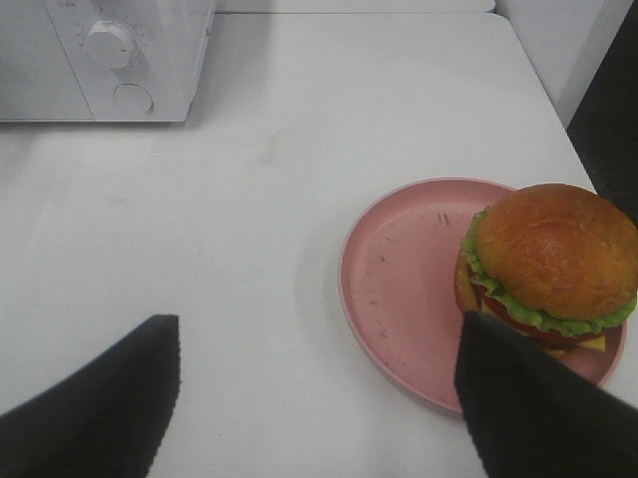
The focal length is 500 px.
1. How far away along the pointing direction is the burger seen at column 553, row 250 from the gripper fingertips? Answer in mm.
169 millimetres.
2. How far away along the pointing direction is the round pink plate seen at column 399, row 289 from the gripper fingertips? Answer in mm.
245 millimetres.
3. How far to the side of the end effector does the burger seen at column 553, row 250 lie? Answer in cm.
14 centimetres right.
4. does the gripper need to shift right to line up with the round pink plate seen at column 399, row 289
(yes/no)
Yes.
